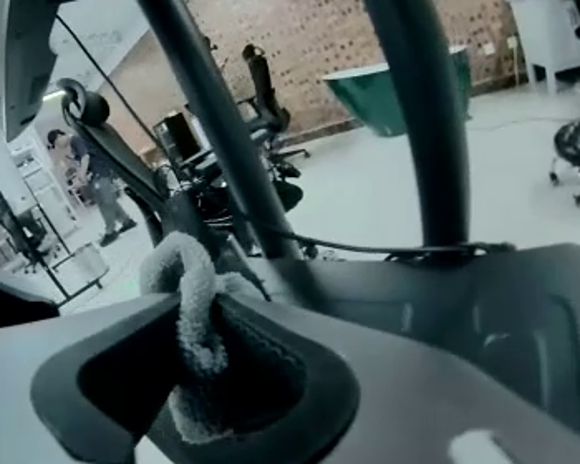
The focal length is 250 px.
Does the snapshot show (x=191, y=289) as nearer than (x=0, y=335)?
No

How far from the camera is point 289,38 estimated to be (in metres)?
2.27

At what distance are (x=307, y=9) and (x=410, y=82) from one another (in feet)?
9.22

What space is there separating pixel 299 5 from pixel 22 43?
9.394 feet

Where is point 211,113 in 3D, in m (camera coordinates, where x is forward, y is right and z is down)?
(0.240, -0.080, -0.127)

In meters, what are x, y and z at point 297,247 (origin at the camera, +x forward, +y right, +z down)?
(0.361, 0.010, 0.022)

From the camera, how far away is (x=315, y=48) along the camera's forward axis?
2286 millimetres

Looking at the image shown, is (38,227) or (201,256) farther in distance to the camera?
(38,227)

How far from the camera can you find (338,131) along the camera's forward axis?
284.0 centimetres

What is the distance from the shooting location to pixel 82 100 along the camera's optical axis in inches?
19.79

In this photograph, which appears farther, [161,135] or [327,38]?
[161,135]

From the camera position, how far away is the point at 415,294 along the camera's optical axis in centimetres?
23.5

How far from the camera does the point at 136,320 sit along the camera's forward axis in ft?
0.25

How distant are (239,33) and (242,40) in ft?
0.30

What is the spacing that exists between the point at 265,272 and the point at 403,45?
27.6cm

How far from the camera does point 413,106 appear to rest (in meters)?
0.18

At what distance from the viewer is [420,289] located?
0.776ft

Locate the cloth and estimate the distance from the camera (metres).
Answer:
(189, 323), 0.094 metres
